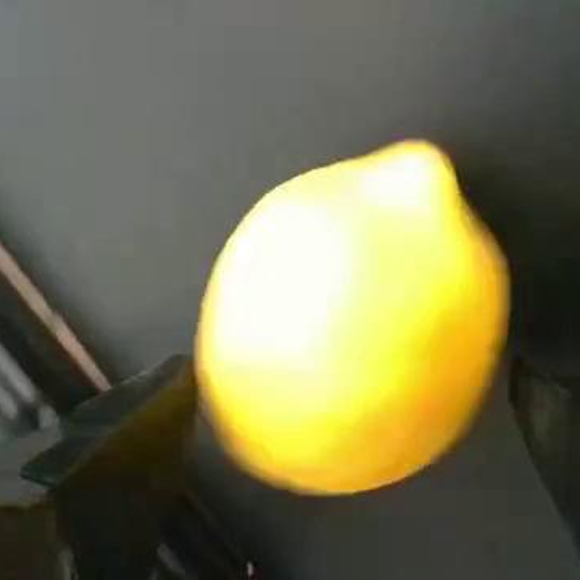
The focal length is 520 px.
Query: Width of the yellow lemon please.
Result: 59 mm
